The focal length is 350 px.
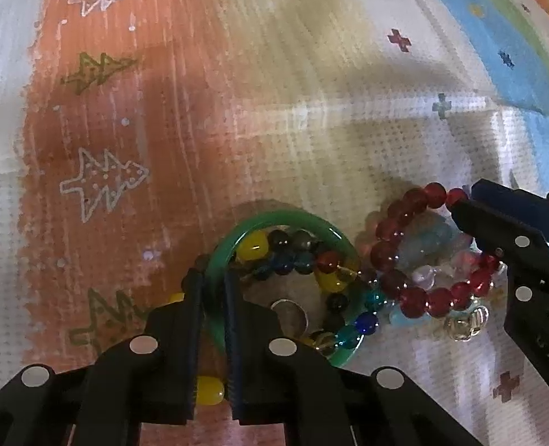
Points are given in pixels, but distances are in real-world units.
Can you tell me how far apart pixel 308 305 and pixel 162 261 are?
0.210 ft

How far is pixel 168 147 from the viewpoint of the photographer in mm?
149

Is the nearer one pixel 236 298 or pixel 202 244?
pixel 236 298

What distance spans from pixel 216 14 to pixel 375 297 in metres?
0.174

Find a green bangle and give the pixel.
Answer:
(288,221)

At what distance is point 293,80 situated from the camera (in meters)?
0.171

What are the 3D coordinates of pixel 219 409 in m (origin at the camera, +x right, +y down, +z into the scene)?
(-0.019, 0.076, 0.125)

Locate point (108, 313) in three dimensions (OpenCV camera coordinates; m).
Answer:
(-0.065, 0.037, 0.124)

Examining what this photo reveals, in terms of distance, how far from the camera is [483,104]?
197 millimetres

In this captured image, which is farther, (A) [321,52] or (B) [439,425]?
(A) [321,52]

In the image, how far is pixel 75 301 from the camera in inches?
4.79

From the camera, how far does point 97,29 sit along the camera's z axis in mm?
157

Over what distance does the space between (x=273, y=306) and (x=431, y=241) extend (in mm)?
87

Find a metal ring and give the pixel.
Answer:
[291,314]

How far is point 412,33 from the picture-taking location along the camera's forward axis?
206 millimetres

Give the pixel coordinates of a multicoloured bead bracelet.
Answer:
[323,269]

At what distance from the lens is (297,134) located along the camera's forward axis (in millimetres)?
164

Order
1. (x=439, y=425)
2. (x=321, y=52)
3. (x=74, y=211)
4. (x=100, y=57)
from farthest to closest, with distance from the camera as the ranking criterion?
(x=321, y=52), (x=100, y=57), (x=74, y=211), (x=439, y=425)

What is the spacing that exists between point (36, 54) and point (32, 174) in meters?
0.078

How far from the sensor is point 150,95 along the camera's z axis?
0.153m
